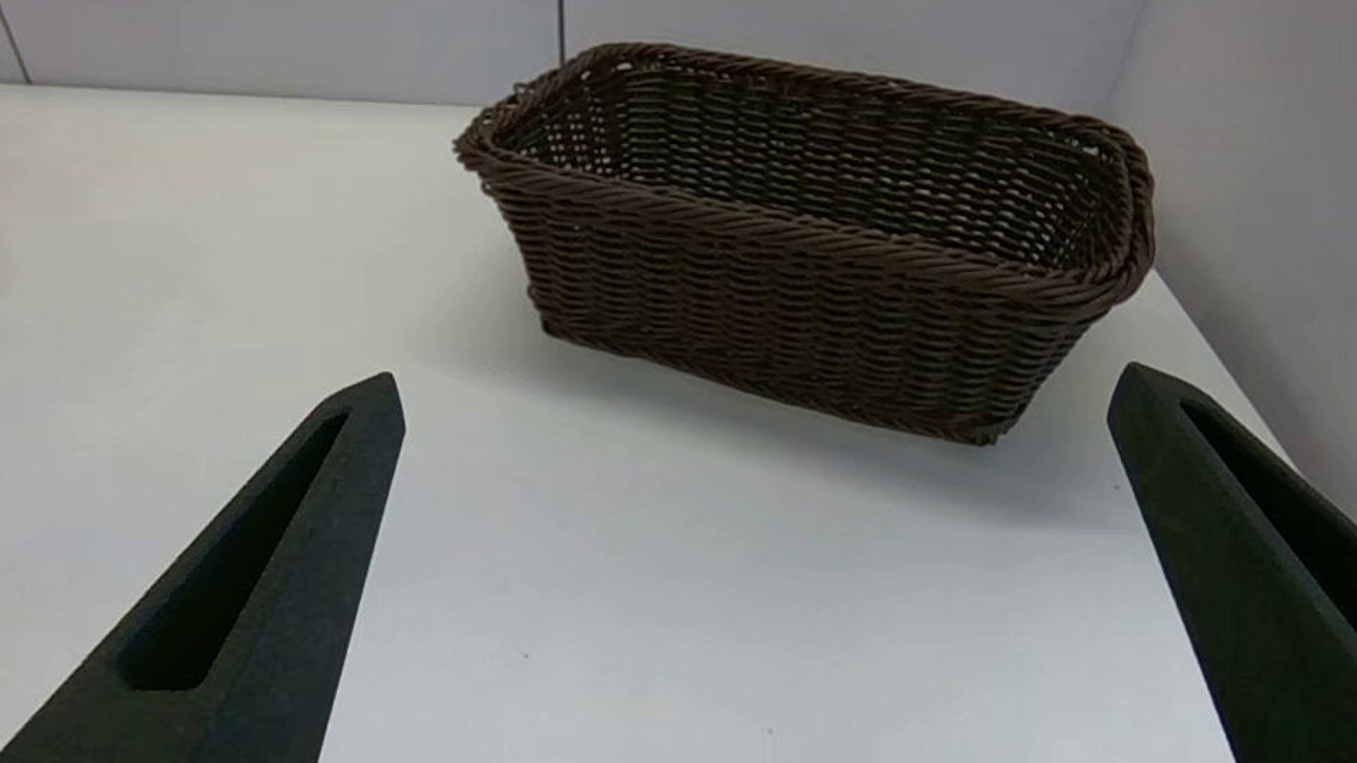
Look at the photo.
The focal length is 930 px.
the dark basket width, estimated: 0.260 meters
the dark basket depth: 0.349 meters
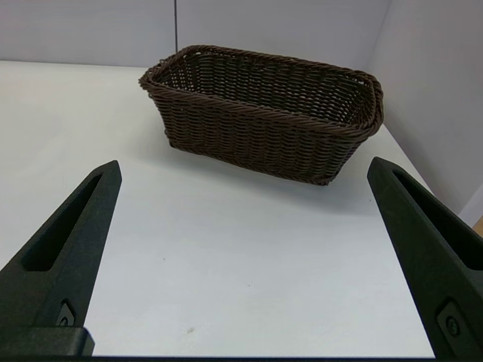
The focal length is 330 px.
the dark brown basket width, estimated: 0.263 meters
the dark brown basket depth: 0.347 meters
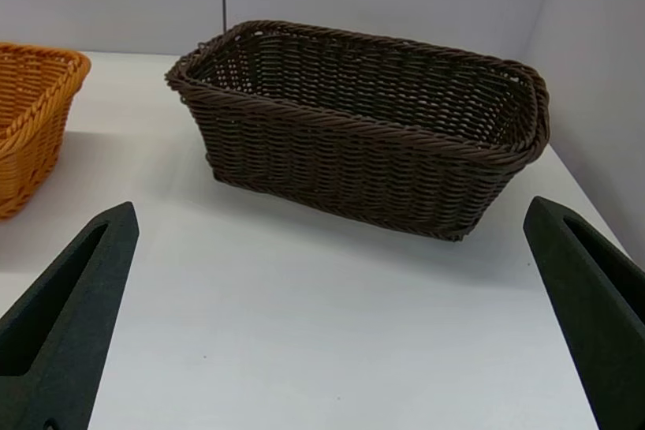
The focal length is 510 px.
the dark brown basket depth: 0.363 meters
